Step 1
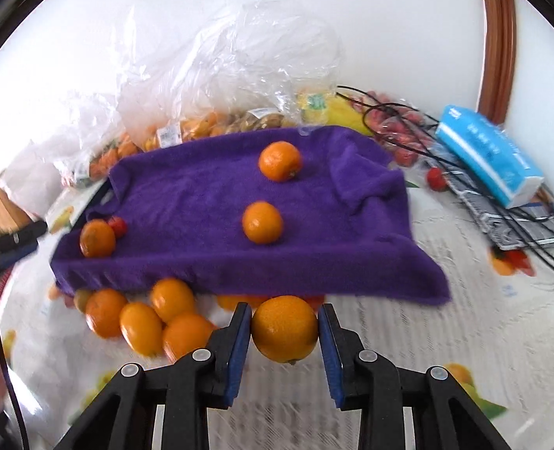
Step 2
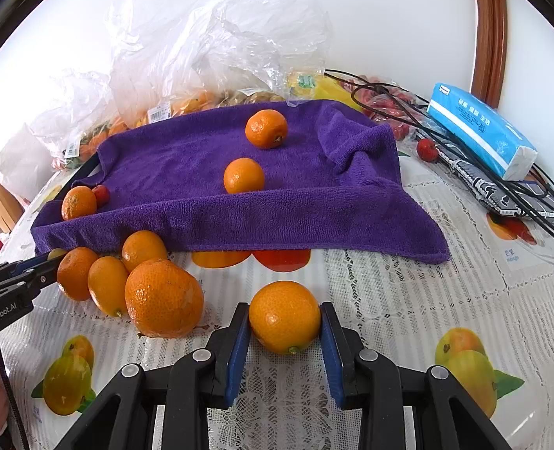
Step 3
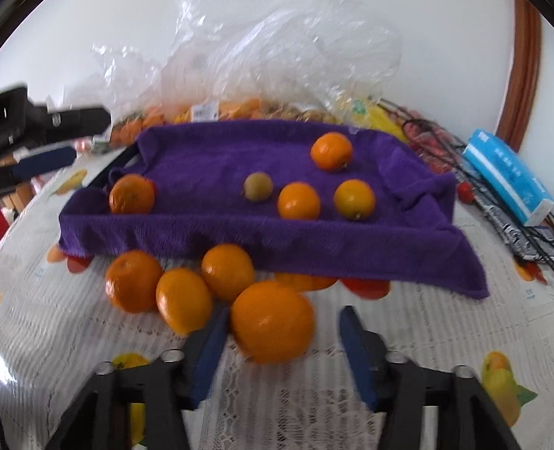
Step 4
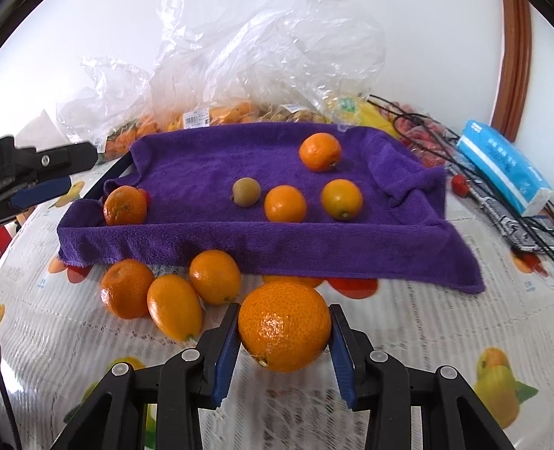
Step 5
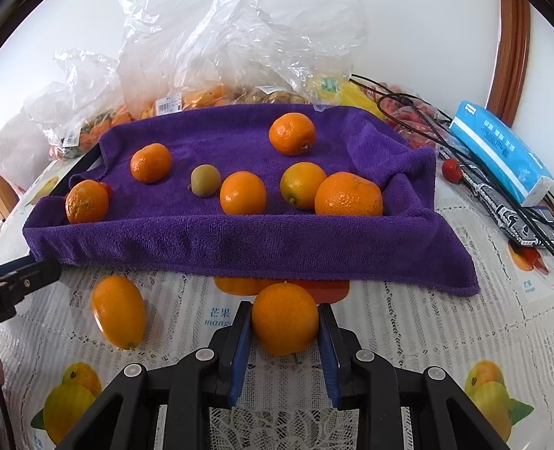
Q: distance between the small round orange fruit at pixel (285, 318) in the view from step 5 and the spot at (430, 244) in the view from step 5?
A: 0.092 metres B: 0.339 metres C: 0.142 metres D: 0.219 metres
A: 0.092 metres

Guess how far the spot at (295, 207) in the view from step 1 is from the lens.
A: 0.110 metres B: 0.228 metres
B: 0.228 metres

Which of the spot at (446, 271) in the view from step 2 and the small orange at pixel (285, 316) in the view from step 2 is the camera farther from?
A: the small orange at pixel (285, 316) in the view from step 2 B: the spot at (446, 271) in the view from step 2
B: the spot at (446, 271) in the view from step 2

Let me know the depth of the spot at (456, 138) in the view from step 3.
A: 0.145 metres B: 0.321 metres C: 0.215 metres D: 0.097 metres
B: 0.321 metres

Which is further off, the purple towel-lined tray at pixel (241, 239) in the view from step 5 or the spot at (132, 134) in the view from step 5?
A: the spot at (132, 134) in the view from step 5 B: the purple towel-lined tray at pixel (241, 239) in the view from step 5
A: the spot at (132, 134) in the view from step 5

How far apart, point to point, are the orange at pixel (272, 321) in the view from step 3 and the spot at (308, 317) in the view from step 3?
0.019 metres

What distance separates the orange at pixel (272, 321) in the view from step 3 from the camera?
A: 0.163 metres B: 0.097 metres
B: 0.097 metres

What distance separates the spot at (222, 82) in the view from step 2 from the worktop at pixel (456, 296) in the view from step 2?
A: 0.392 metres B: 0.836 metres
A: 0.392 metres

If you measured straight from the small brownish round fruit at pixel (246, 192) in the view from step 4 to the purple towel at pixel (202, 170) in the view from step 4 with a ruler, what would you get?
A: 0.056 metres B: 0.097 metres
B: 0.097 metres

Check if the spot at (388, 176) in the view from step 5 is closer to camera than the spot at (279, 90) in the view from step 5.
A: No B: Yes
B: Yes

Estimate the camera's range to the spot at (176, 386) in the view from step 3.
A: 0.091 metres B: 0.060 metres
B: 0.060 metres

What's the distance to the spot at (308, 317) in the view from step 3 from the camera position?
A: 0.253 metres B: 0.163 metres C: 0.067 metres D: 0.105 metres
D: 0.105 metres

